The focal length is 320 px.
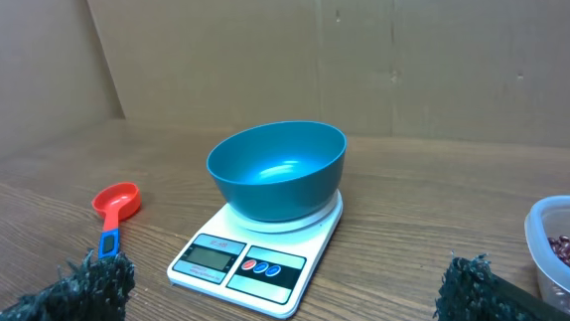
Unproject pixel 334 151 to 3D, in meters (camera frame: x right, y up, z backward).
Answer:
(0.063, 0.012, -0.413)

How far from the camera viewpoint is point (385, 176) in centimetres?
49.5

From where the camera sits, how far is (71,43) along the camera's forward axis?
901 mm

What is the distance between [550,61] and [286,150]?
1.354ft

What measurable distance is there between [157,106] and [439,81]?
73.1 centimetres

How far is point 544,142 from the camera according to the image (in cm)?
51.1

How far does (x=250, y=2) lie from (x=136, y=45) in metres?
0.384

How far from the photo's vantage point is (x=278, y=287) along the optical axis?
309 mm

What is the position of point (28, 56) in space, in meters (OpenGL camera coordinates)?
(-0.654, 0.266, -0.821)

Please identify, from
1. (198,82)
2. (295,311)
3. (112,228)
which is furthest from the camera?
(198,82)

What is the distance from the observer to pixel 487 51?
49.5cm

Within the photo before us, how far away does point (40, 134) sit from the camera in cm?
88.2

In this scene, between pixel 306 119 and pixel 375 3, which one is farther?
pixel 306 119

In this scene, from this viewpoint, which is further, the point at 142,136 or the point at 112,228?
the point at 142,136

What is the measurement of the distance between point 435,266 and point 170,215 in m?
0.360

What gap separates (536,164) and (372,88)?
0.940 ft

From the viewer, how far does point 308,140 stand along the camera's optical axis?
1.475 feet

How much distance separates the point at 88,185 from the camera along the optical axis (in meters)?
0.617

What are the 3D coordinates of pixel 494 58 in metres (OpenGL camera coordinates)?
(0.329, 0.161, -0.495)

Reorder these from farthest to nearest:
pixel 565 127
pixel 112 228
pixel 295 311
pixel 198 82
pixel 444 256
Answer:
pixel 198 82
pixel 565 127
pixel 112 228
pixel 444 256
pixel 295 311

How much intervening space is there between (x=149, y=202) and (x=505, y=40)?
2.006ft

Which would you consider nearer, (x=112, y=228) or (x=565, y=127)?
(x=112, y=228)

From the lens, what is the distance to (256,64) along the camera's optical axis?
703 mm
